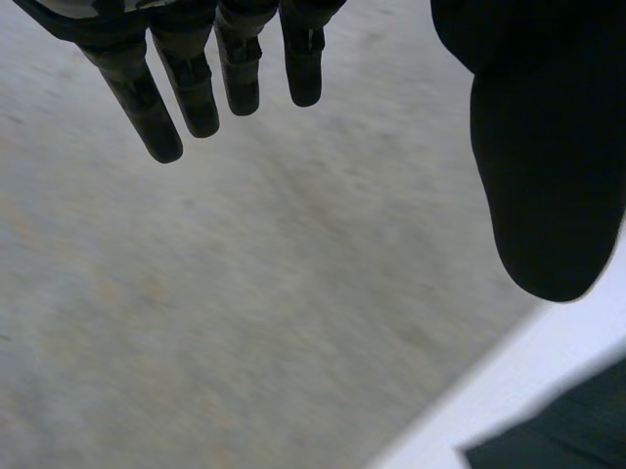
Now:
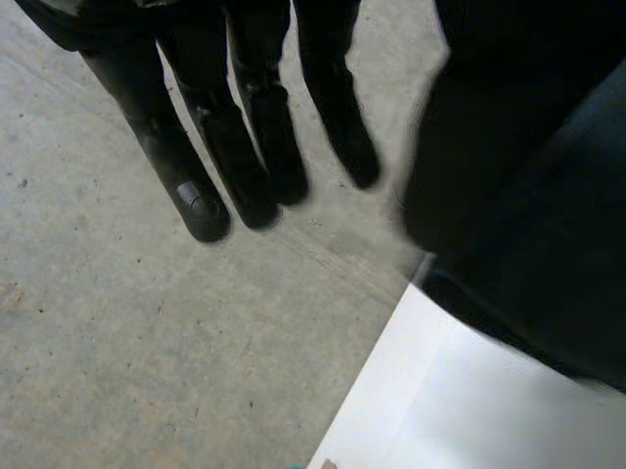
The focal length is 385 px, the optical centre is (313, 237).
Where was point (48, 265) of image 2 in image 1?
[184, 272]
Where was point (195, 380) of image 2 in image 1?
[260, 405]
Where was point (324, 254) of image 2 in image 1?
[394, 339]
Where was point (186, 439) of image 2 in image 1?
[238, 450]
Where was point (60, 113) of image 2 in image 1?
[231, 157]
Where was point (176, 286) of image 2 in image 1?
[272, 323]
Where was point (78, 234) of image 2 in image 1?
[213, 256]
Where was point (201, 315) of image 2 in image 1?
[282, 353]
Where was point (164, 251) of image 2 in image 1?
[272, 292]
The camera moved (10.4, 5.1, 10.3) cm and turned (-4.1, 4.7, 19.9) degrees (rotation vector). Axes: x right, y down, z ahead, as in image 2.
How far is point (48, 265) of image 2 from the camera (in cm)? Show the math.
In image 1: (184, 272)
Lens distortion: small
Corrected for the turn = (184, 272) rotated by (4.1, -4.7, -19.9) degrees = (165, 294)
Parallax in x = 165 - 48 = 117 px
Pixels from centre = 165 - 313 = -148 px
Depth = (focal length * move right - pixels from centre * move ahead) / parallax = (385 * 10.4 - (-148) * 10.3) / 117 = (4004 - (-1524.4)) / 117 = 5528.4 / 117 = 47.3 cm
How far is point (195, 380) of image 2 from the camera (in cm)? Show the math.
In image 1: (260, 405)
Lens distortion: small
Corrected for the turn = (260, 405) rotated by (4.1, -4.7, -19.9) degrees = (285, 388)
Parallax in x = 285 - 195 = 90 px
Pixels from centre = 285 - 313 = -28 px
Depth = (focal length * move right - pixels from centre * move ahead) / parallax = (385 * 10.4 - (-28) * 10.3) / 90 = (4004 - (-288.4)) / 90 = 4292.4 / 90 = 47.7 cm
